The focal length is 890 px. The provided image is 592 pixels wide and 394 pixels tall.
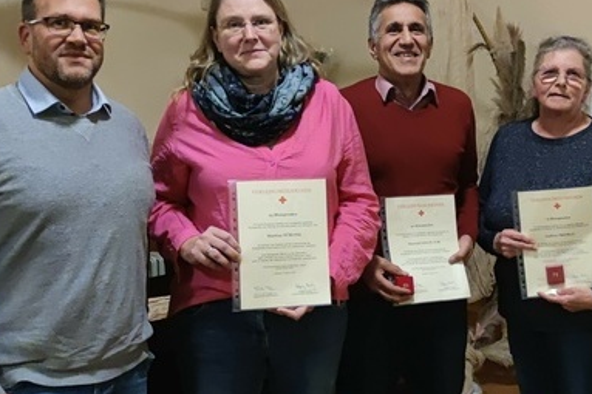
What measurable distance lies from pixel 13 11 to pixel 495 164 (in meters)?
2.31

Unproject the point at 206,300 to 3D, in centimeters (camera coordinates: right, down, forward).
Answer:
(-18, 21, 177)

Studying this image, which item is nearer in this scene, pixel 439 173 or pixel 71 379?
pixel 71 379

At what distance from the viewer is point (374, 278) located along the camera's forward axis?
6.70 feet

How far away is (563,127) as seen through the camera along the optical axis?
6.81ft

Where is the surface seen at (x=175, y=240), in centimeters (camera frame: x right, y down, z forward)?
(-24, 9, 177)

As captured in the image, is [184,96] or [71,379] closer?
[71,379]

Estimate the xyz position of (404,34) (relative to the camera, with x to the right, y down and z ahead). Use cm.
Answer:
(25, -38, 208)

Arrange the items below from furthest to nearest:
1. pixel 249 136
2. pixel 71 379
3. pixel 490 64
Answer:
pixel 490 64 → pixel 249 136 → pixel 71 379

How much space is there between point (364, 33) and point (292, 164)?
2939 millimetres

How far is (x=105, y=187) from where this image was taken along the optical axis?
1.51 meters

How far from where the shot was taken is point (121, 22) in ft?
13.3

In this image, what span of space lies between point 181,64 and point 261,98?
2599mm

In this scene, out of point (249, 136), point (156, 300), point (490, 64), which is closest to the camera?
point (249, 136)

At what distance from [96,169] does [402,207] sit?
0.80m

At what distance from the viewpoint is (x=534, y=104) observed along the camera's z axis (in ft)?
7.34

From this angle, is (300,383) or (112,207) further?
(300,383)

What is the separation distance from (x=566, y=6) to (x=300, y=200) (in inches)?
96.0

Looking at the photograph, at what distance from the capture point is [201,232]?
1801 mm

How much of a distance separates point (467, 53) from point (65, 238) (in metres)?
2.58

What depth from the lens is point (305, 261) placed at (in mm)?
1785

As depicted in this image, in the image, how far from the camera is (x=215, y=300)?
69.7 inches

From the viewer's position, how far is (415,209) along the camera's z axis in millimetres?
2068
